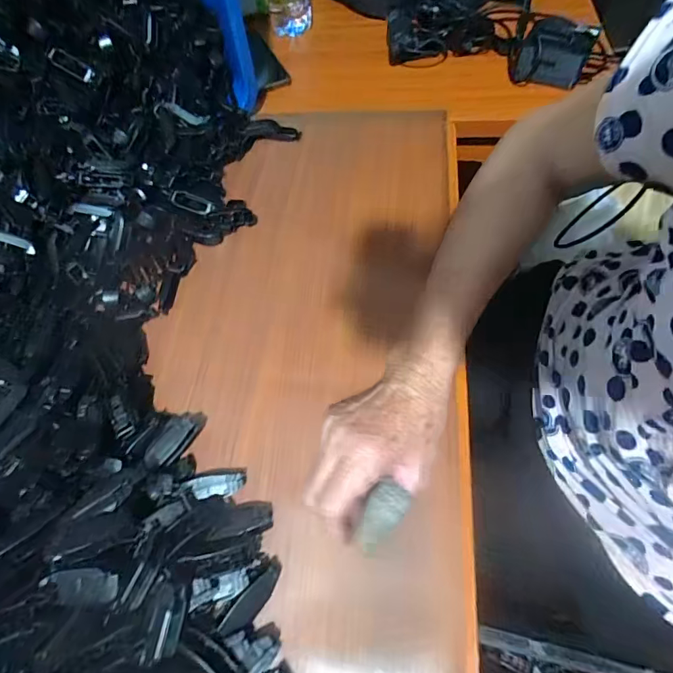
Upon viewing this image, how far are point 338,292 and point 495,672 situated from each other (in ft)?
1.871

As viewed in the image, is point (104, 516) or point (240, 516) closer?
point (104, 516)

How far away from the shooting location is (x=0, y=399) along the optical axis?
13.15 inches

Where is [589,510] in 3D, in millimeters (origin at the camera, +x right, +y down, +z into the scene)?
(221, 149, 426)

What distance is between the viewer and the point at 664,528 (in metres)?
0.381

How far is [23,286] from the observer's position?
418mm

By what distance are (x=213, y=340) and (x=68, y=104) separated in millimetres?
314

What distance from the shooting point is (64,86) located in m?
0.435

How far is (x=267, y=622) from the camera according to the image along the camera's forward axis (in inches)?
12.37

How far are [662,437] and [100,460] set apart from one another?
0.400 metres

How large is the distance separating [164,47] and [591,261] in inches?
21.54

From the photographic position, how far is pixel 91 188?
0.432 m

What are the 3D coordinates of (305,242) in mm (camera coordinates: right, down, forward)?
(-35, -103, 460)

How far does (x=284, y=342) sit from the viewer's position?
420mm

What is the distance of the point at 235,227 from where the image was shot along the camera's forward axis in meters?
0.465

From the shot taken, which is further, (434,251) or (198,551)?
(434,251)

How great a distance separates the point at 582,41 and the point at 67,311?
66.5 cm

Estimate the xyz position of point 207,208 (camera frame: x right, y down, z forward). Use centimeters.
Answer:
(-14.5, -14.5, 46.3)

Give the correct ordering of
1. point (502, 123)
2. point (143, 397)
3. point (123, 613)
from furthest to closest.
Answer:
point (502, 123) → point (143, 397) → point (123, 613)

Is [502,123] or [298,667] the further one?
[502,123]

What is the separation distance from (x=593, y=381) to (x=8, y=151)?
0.619m

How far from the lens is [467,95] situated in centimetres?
56.7

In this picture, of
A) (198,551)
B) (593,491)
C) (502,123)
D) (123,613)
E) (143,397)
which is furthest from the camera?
(502,123)
